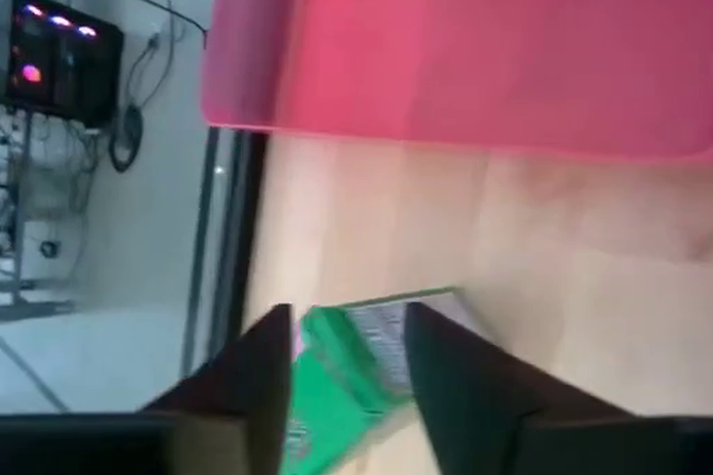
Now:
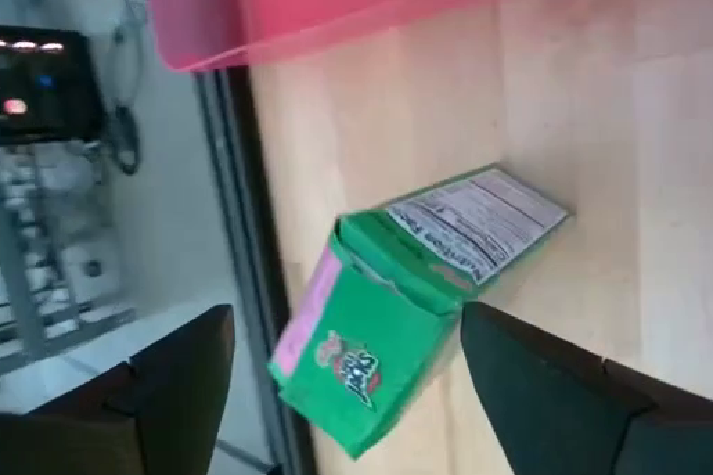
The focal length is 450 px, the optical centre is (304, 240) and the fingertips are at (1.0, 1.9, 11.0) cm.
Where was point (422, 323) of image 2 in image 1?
[353, 414]
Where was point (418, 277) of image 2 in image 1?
[361, 374]
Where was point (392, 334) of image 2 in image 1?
[328, 415]
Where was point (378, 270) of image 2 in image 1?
[332, 359]
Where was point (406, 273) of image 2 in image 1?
[352, 368]
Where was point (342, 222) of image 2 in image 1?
[315, 310]
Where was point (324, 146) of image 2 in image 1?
[315, 221]
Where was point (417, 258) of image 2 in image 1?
[364, 358]
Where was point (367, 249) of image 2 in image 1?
[328, 340]
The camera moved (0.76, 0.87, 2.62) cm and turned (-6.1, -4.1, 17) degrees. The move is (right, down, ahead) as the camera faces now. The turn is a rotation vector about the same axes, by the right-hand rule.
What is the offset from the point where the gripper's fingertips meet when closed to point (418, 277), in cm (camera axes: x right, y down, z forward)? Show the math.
In image 1: (361, 374)
Lens distortion: small
With the camera's turn undone = (361, 374) rotated by (6.1, 4.1, -17) degrees = (421, 299)
Parallax in y = 299 − 277 = 22 px
Pixels from centre = 299 − 240 = 59 px
Depth = (focal length × move down − pixels from centre × move ahead) ÷ parallax = (450 × 0.87 − 59 × 2.62) ÷ 22 = (391.5 − 154.58) ÷ 22 = 236.92 ÷ 22 = 10.8 cm
Right of the camera = (x − centre x) × depth ÷ focal length = (418 − 304) × 10.8 ÷ 450 = 2.7 cm
Down from the camera = (y − centre y) × depth ÷ focal length = (277 − 240) × 10.8 ÷ 450 = 0.9 cm
From the fingertips = (right, down, depth) − fingertips = (2.7, 0.9, 10.8) − (1.0, 1.9, 11.0) = (1.7, -1.0, -0.2) cm
Between the fingers? yes
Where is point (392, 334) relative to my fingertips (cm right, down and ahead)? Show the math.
In image 1: (328, 415)
Lens distortion: small
With the camera's turn undone = (328, 415) rotated by (6.1, 4.1, -17) degrees = (401, 345)
Parallax in y = 345 − 334 = 11 px
Pixels from centre = 345 − 240 = 105 px
Depth = (focal length × move down − pixels from centre × move ahead) ÷ parallax = (450 × 0.87 − 105 × 2.62) ÷ 11 = (391.5 − 275.1) ÷ 11 = 116.4 ÷ 11 = 10.6 cm
Right of the camera = (x − centre x) × depth ÷ focal length = (392 − 304) × 10.6 ÷ 450 = 2.1 cm
Down from the camera = (y − centre y) × depth ÷ focal length = (334 − 240) × 10.6 ÷ 450 = 2.2 cm
From the fingertips = (right, down, depth) − fingertips = (2.1, 2.2, 10.6) − (1.0, 1.9, 11.0) = (1.1, 0.3, -0.4) cm
Between the fingers? yes
